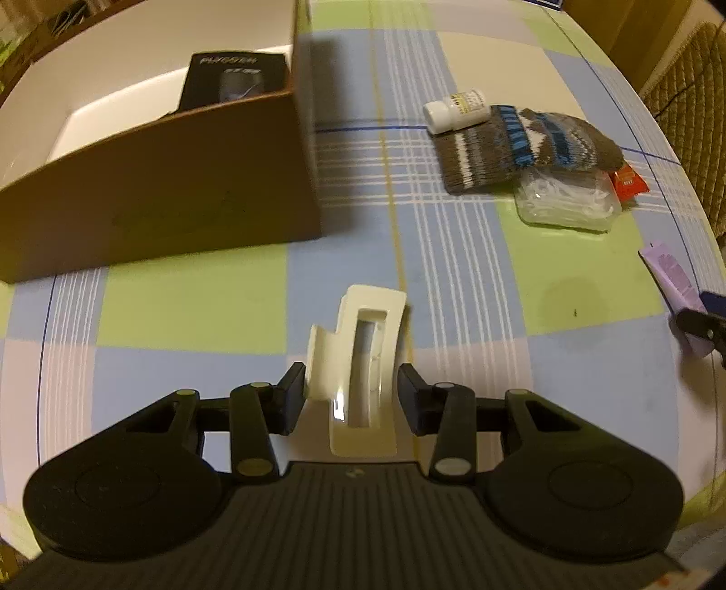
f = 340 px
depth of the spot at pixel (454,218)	21.5 centimeters.
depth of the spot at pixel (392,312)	16.5 centimeters.
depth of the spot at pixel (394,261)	20.5 centimeters.
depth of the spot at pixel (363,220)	21.5 centimeters.
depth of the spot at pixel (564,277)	19.9 centimeters.
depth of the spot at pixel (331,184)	22.6 centimeters.
